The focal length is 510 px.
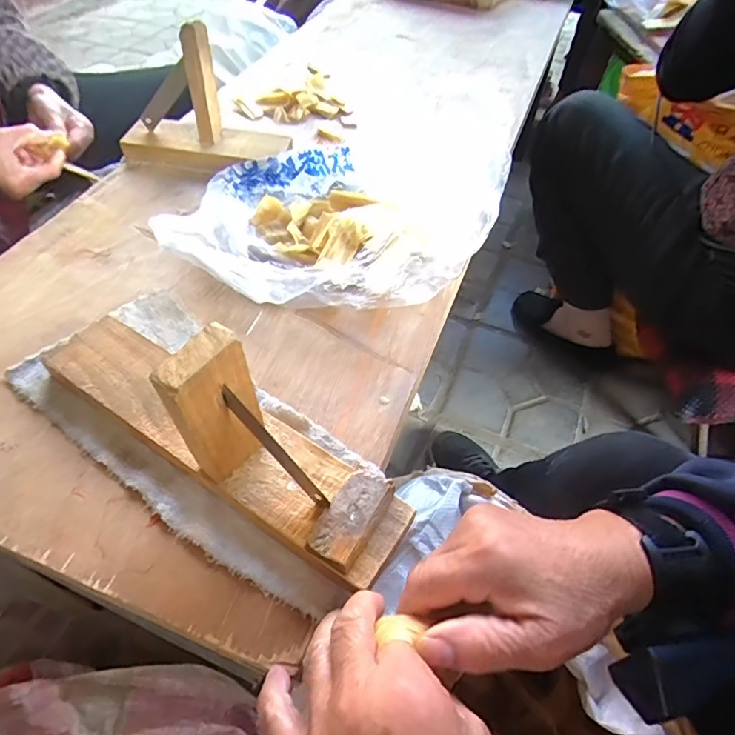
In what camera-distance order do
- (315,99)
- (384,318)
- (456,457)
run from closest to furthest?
(384,318), (315,99), (456,457)

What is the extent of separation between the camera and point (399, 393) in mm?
390

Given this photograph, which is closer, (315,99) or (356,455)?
(356,455)

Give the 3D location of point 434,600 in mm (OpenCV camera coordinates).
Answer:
(33, 116, 254)

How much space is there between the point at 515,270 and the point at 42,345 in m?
0.98

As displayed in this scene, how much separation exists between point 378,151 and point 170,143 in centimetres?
22.2

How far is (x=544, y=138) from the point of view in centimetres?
71.7

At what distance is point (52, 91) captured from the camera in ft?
2.13

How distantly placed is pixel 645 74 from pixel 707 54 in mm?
277

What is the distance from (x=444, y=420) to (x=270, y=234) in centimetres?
54.9

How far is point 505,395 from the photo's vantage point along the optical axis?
952 mm

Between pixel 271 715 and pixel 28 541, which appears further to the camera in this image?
pixel 28 541

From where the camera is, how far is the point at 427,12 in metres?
0.86

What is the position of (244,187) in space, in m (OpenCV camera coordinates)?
(-0.111, -0.162, 0.462)

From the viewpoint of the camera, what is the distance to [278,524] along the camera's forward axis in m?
0.30

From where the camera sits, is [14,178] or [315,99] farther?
[315,99]

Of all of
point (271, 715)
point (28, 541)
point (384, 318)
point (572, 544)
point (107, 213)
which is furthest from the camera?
point (107, 213)

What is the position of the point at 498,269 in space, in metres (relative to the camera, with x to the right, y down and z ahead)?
(0.299, -0.225, 1.170)

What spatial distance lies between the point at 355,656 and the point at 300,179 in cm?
38.3

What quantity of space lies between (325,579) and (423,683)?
10.2cm

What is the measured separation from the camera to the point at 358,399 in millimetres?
385

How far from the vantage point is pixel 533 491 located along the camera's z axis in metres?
0.54

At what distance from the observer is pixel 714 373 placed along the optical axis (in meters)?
0.63
